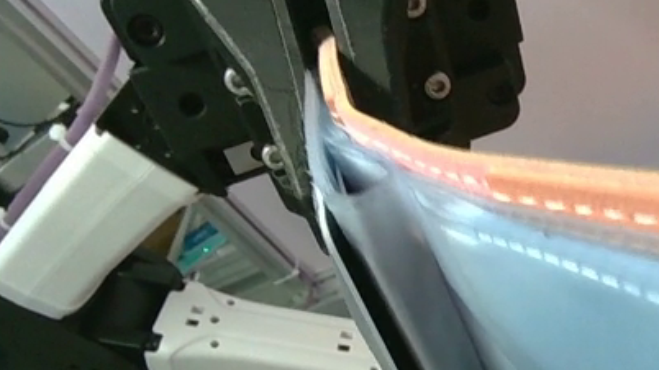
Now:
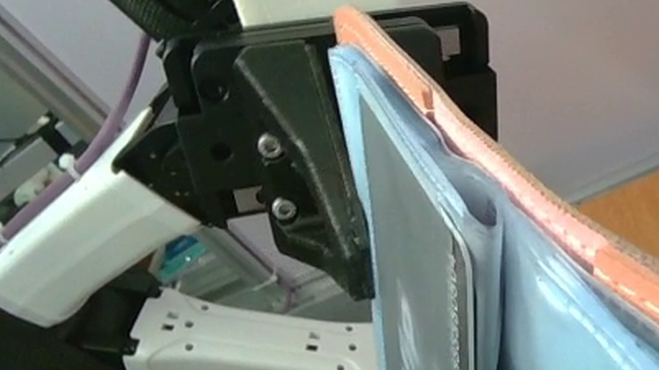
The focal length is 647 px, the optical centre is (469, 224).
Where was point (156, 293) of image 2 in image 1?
[179, 286]
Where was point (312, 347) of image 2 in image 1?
[344, 348]
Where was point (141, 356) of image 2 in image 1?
[164, 352]
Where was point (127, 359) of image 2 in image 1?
[148, 355]
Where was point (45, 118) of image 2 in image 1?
[65, 104]
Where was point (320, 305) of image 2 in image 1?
[341, 301]
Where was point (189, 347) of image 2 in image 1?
[214, 344]
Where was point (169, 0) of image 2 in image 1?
moved
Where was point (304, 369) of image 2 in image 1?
out of view
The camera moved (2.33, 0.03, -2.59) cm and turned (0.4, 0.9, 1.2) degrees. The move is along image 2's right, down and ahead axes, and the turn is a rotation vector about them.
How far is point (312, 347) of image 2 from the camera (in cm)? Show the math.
Same point in image 1: (344, 348)
Lens distortion: small
Without the rotation = (344, 348) rotated by (-0.4, -0.9, -1.2) degrees = (336, 356)
Parallax in x = 336 - 312 = 24 px
Pixels from centre = 336 - 469 = -133 px
Depth = (focal length × move right - pixels from centre × move ahead) / parallax = (647 × 2.33 - (-133) × (-2.59)) / 24 = (1507.51 - 344.47) / 24 = 1163.04 / 24 = 48.5 cm
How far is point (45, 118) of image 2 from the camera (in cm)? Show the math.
Same point in image 1: (65, 104)
Lens distortion: small
Without the rotation = (65, 104) rotated by (-0.4, -0.9, -1.2) degrees = (49, 116)
Parallax in x = 49 - 45 = 4 px, too small to triangulate
Depth ≈ 73.5 cm
